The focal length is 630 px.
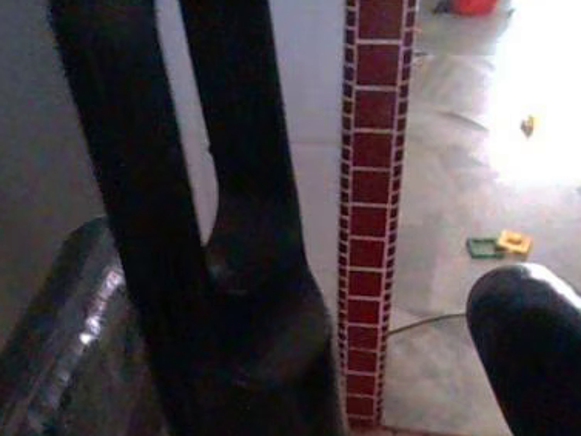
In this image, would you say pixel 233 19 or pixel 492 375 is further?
pixel 492 375

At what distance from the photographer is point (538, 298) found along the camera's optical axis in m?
0.089

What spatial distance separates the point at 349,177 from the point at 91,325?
0.721m

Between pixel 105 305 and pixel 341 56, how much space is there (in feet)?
2.208

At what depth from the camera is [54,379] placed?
0.206 feet

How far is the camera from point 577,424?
7.5 cm

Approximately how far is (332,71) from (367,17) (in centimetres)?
7.2

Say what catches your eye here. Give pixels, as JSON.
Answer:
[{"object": "black loop grip", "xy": [228, 293]}]

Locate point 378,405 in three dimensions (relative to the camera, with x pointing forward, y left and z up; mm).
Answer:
(980, -139, -298)

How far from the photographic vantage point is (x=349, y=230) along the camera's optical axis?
2.692 ft

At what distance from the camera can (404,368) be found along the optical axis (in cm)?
111.0

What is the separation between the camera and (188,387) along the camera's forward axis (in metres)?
0.069

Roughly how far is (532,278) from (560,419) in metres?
0.024

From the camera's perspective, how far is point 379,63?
2.308ft

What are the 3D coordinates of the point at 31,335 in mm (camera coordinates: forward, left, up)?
(68, 28, -13)

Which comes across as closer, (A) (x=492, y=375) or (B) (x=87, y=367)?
(B) (x=87, y=367)

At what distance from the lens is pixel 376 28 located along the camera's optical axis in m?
0.685
